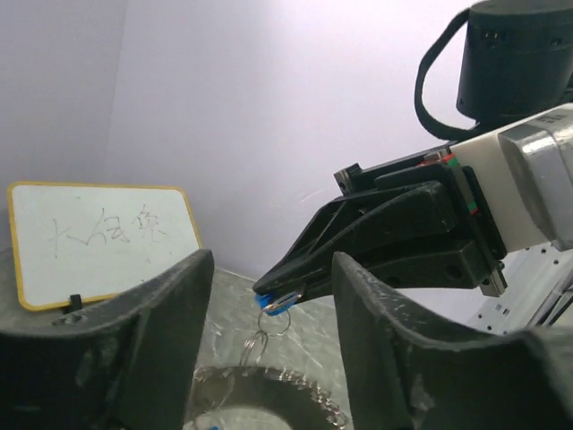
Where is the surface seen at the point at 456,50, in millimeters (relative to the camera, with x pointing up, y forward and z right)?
(301, 626, 308)

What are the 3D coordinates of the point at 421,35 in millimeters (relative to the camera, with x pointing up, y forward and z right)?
(331, 632, 247)

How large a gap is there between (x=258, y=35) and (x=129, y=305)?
27.37 inches

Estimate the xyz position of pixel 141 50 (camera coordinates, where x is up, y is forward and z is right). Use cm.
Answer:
(34.2, 71.2, -29.7)

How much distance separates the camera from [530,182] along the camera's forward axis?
119mm

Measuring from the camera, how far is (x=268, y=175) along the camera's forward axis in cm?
75.1

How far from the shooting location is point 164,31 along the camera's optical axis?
27.37 inches

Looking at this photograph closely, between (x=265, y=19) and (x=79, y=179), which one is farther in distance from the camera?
(x=79, y=179)

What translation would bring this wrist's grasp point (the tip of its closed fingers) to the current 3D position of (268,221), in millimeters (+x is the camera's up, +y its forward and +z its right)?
(9, 632, -40)

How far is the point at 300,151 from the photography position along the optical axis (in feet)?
2.386

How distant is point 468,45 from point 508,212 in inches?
4.03

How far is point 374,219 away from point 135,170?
28.86 inches

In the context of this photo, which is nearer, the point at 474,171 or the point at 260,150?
the point at 474,171

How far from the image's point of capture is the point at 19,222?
515 mm

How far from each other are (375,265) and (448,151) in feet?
0.220

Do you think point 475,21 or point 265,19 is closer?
point 475,21

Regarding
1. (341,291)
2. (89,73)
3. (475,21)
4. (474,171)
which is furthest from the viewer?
(89,73)

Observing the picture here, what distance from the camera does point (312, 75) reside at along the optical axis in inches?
26.81

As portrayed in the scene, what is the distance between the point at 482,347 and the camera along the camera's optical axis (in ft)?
0.134

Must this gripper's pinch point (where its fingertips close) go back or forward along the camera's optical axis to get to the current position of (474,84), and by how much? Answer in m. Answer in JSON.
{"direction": "forward", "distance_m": 0.049}

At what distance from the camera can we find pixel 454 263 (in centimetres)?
16.0

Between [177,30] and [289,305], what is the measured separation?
2.236 ft

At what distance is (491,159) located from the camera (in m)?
0.151

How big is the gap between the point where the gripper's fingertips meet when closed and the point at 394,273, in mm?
65

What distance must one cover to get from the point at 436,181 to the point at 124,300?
13.5cm

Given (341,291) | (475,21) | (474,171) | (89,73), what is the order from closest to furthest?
(341,291) < (474,171) < (475,21) < (89,73)

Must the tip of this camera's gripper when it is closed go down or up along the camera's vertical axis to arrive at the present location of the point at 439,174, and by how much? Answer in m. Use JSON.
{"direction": "up", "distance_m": 0.038}
